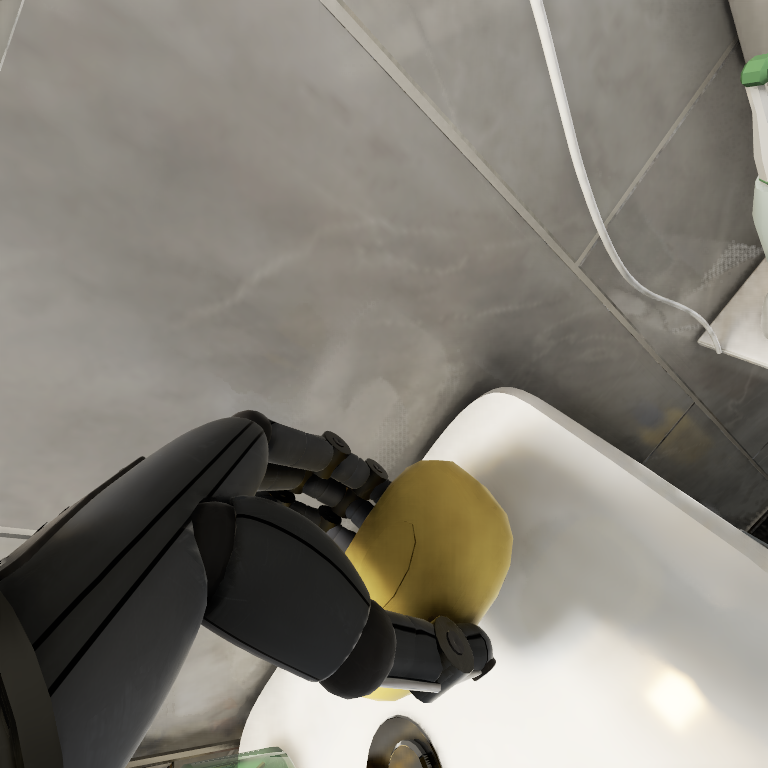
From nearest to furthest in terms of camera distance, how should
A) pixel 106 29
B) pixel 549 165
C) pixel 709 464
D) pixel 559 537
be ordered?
pixel 106 29 → pixel 559 537 → pixel 549 165 → pixel 709 464

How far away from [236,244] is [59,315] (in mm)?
71

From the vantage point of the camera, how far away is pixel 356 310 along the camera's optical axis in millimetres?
197

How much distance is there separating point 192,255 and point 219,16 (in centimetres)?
7.8

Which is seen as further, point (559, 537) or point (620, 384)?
point (620, 384)

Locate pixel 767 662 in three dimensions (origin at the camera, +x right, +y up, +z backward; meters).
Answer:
(0.113, -0.082, -0.115)

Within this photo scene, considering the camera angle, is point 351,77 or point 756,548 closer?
point 756,548

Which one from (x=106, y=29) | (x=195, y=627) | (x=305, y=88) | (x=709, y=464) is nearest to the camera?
(x=195, y=627)

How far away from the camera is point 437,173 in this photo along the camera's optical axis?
18.2 centimetres

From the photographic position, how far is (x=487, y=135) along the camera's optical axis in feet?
0.600

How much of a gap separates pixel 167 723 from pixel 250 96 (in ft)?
1.290

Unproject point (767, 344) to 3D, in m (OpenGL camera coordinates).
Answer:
(0.292, 0.030, -0.298)

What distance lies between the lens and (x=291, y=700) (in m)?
0.266

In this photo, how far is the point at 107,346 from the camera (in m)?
0.159

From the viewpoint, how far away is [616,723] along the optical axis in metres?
0.136

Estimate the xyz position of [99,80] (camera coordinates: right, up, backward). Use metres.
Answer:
(-0.091, 0.097, -0.125)

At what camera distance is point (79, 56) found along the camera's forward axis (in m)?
0.121

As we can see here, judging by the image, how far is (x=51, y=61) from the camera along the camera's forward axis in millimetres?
119

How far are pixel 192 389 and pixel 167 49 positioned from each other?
12.5cm

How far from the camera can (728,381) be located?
1.309 feet

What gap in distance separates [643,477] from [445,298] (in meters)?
0.124

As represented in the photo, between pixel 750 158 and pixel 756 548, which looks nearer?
pixel 756 548

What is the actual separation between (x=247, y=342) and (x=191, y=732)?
32.2cm
